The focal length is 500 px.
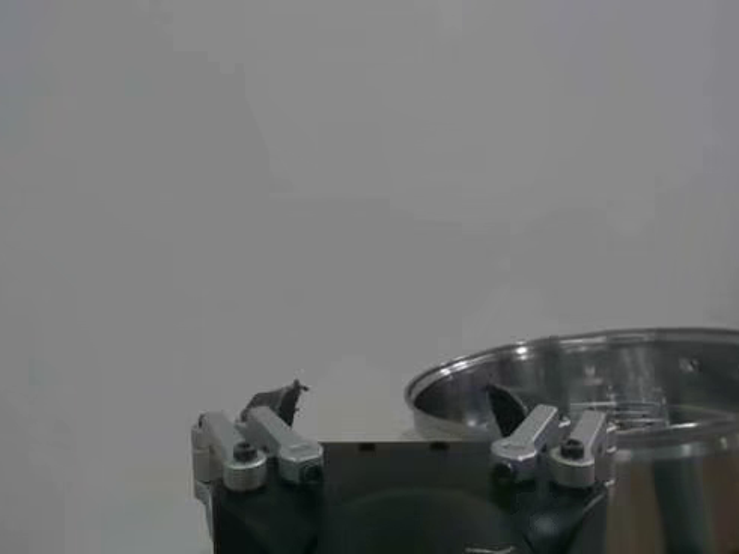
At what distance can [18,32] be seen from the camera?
58.2cm

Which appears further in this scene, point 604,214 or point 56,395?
point 604,214

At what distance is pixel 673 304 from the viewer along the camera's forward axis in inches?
28.92

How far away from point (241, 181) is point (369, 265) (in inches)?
7.80

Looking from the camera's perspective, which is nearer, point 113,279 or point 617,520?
point 617,520

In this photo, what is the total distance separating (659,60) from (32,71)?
833mm

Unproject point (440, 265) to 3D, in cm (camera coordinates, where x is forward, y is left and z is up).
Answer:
(68.0, -9.7, 1.6)

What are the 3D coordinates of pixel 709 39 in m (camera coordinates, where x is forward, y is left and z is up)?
(0.718, -0.497, 0.346)

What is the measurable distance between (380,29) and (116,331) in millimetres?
517

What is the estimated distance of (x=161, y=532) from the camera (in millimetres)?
653

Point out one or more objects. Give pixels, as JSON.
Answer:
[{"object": "steamer", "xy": [667, 414]}]

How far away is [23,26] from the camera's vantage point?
0.582 meters

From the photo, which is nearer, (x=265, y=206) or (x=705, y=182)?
(x=265, y=206)

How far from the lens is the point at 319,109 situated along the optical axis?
25.29 inches

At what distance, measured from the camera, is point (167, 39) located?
0.608 m

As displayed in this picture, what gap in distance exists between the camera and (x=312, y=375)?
66.6 centimetres

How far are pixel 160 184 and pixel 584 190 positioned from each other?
0.575 meters

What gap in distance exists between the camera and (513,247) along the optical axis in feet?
2.275
